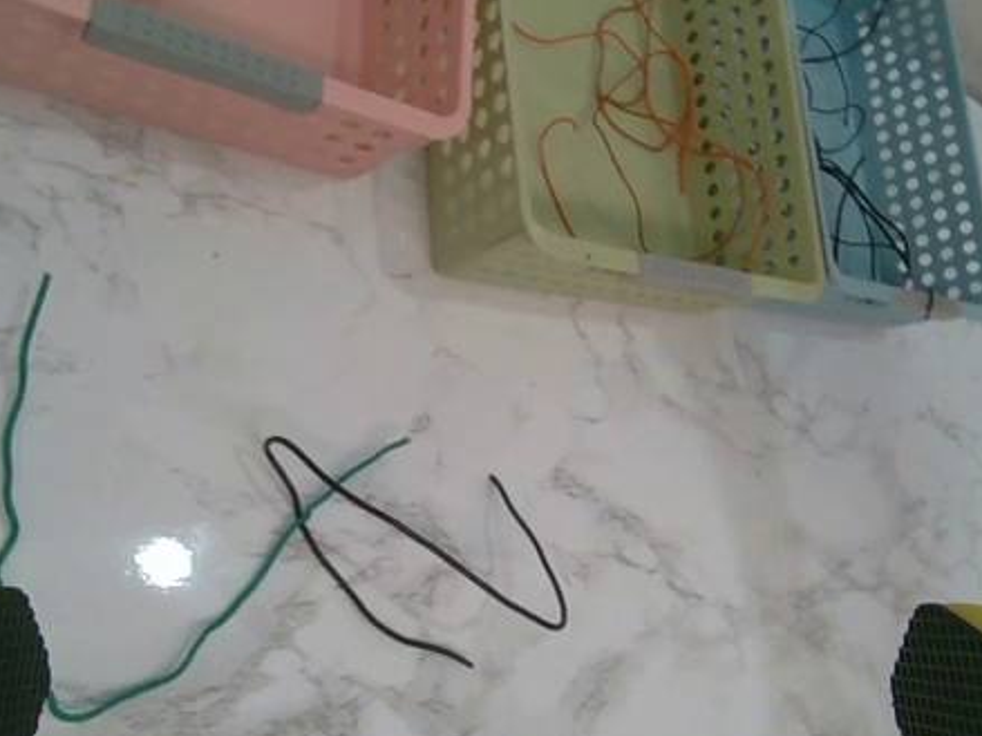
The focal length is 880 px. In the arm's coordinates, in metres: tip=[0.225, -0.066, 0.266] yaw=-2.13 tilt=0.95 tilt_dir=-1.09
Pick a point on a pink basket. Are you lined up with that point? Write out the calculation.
Pink basket: at (309, 45)
Where the gripper would land if lowered straight down: (43, 617)
Offset right in the image ~ 0.080 m
Offset up in the image ~ 0.259 m
Image right, in the arm's axes = (cos(yaw), sin(yaw)) = (cos(-2.13), sin(-2.13)) = (-0.531, -0.848)
Image up, in the arm's axes = (-sin(yaw), cos(yaw)) = (0.848, -0.531)
Move = offset right * image right + offset up * image up = 0.080 * (-0.531, -0.848) + 0.259 * (0.848, -0.531) = (0.177, -0.205) m
Goal = tip + move = (0.225, -0.066) + (0.177, -0.205) = (0.402, -0.271) m
Distance to move = sqrt(0.177**2 + (-0.205)**2) = 0.271 m
Lined up (within 0.02 m)? 0.271 >= 0.02, so no
